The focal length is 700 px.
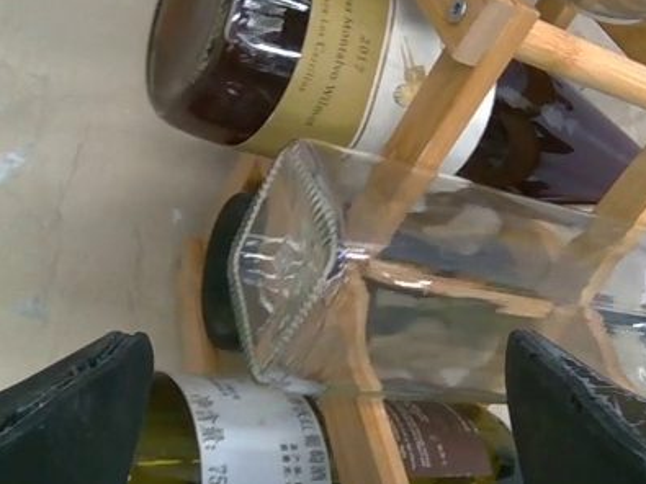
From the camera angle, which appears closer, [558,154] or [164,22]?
[164,22]

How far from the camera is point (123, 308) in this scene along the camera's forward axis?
369 millimetres

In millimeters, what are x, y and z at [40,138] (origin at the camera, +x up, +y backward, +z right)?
(51, -350, -138)

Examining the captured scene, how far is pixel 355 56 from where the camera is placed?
0.708ft

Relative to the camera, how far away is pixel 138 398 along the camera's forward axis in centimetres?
14.1

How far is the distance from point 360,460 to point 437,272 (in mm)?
58

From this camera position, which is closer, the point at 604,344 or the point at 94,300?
the point at 604,344

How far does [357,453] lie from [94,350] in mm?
96

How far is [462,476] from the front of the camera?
0.838 ft

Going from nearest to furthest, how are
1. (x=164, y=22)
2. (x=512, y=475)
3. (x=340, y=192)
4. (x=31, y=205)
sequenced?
(x=340, y=192), (x=164, y=22), (x=512, y=475), (x=31, y=205)

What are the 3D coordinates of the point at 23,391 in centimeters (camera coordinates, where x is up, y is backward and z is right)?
(-2.2, -10.7, -4.4)

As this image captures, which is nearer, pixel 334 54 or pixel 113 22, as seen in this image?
pixel 334 54

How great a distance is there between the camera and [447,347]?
193mm

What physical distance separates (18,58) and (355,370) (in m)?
0.254

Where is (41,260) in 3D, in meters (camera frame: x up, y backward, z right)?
(-0.009, -0.351, -0.137)

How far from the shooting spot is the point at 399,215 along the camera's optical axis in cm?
18.4

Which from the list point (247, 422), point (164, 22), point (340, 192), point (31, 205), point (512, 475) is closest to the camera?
point (340, 192)

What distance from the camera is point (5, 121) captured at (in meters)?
0.342

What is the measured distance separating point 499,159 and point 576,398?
188mm

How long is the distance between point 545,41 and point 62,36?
254 mm

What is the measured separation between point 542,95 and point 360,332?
156mm

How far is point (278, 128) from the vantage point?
22.2 cm

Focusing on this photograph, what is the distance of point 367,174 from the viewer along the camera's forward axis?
0.616 ft
